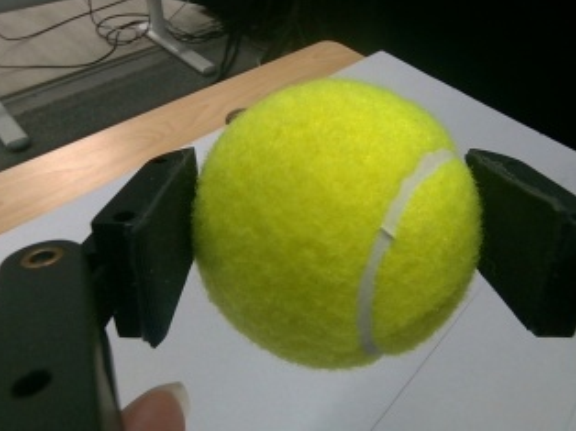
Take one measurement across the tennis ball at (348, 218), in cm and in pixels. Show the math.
True size: about 6.8 cm
Endpoints: (199, 268), (472, 177)
Size in the image = sqrt((472 - 199)^2 + (268 - 177)^2) = 288 px
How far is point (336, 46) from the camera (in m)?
0.642
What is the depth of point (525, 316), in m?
0.086
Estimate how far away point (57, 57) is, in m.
1.714
